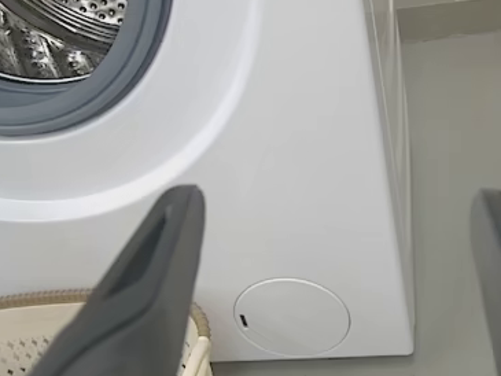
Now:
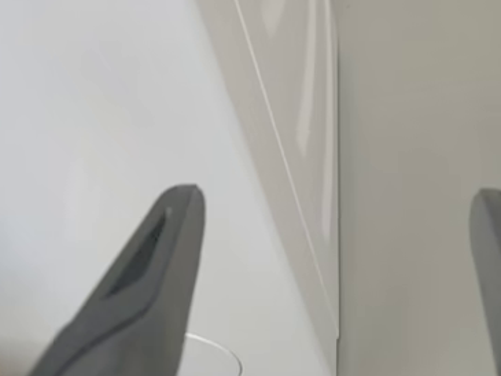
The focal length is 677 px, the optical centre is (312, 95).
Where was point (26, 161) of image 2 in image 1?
[254, 142]
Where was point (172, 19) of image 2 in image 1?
[355, 58]
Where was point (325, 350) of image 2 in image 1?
[409, 320]
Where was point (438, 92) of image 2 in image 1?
[489, 175]
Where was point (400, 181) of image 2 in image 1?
[459, 233]
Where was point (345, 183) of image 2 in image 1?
[417, 233]
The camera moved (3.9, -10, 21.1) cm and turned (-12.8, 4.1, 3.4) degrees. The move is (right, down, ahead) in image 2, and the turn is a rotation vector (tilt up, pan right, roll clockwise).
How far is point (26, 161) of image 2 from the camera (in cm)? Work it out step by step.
Same point in image 1: (254, 142)
Lens distortion: small
Corrected for the turn = (254, 142) rotated by (12.8, -4.1, -3.4) degrees = (202, -5)
Parallax in x = 202 - 26 = 176 px
Pixels from centre = 202 - 312 = -110 px
Depth = (focal length * move right - pixels from centre * move ahead) / parallax = (677 * 3.9 - (-110) * 21.1) / 176 = (2640.3 - (-2321)) / 176 = 4961.3 / 176 = 28.2 cm
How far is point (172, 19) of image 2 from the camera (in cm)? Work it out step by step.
Same point in image 1: (355, 58)
Lens distortion: small
Corrected for the turn = (355, 58) rotated by (12.8, -4.1, -3.4) degrees = (300, -99)
Parallax in x = 300 - 172 = 128 px
Pixels from centre = 300 - 312 = -12 px
Depth = (focal length * move right - pixels from centre * move ahead) / parallax = (677 * 3.9 - (-12) * 21.1) / 128 = (2640.3 - (-253.2)) / 128 = 2893.5 / 128 = 22.6 cm
